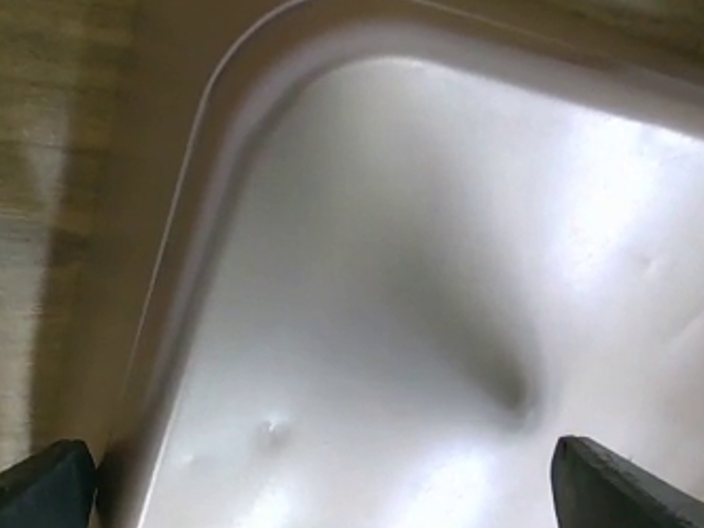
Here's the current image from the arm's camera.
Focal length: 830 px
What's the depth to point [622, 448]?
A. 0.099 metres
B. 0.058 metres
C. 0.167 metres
C
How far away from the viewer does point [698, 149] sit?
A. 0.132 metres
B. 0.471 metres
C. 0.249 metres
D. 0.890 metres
A
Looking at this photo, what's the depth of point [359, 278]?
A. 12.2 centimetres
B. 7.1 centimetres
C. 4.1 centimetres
A
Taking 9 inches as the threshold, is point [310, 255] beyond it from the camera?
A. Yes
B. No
B
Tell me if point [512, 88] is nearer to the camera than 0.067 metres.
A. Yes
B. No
B
